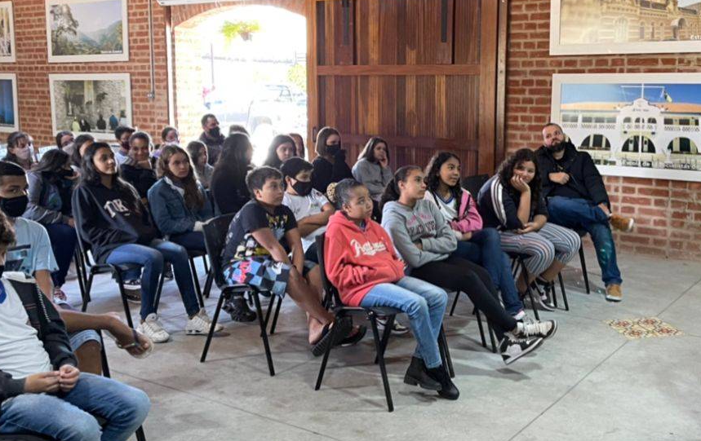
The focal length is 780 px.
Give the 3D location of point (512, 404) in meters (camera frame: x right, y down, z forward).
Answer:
(0.77, 0.88, 3.66)

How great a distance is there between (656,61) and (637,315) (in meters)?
2.48

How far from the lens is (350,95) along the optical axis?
8.36 m

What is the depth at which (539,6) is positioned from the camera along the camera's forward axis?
6.92 meters

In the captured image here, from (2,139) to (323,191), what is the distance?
23.9ft

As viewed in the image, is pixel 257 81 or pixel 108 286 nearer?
pixel 108 286

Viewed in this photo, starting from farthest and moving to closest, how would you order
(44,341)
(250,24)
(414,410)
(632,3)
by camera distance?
1. (250,24)
2. (632,3)
3. (414,410)
4. (44,341)

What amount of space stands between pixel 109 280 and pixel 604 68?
177 inches

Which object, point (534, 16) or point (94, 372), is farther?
point (534, 16)

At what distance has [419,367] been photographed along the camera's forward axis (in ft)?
12.6

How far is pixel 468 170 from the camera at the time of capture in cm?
763

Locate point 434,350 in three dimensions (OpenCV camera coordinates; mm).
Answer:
(407, 627, 3740)

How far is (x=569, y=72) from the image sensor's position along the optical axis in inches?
269

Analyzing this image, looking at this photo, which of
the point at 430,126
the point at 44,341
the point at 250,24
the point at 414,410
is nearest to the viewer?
the point at 44,341

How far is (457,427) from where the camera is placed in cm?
343

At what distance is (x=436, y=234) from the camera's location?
442 centimetres

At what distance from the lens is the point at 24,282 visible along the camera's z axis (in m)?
2.75

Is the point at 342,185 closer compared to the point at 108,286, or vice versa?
the point at 342,185

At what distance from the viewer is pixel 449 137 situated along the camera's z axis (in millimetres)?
7687

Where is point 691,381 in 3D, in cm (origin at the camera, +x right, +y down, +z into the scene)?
(175, 83, 390)

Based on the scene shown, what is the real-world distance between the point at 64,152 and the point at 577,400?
410cm

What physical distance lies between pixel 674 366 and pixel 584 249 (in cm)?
296

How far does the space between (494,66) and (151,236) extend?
3717 millimetres
